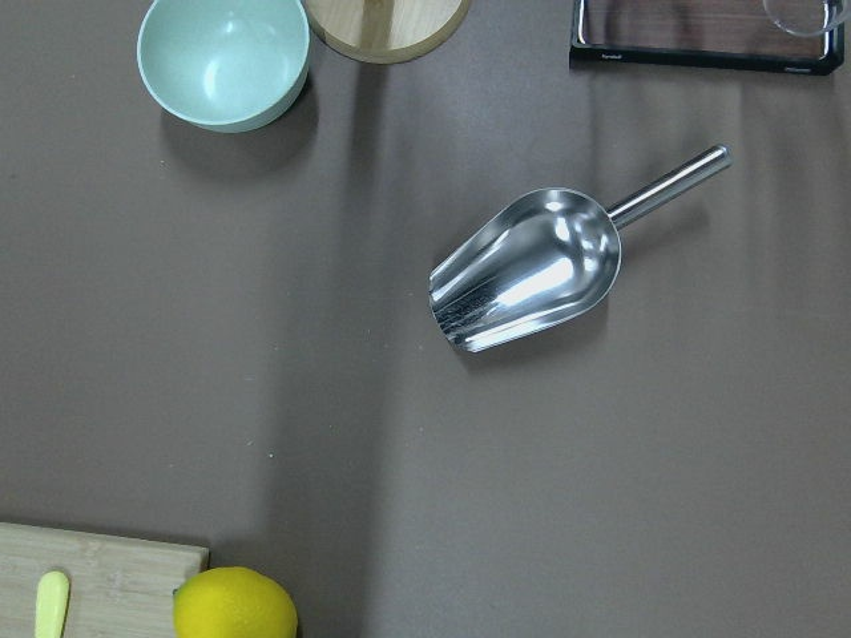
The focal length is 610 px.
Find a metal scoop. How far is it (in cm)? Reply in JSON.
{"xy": [541, 262], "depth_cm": 46.2}
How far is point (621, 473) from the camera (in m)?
0.459
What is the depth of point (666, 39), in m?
0.498
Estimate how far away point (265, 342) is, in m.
0.490
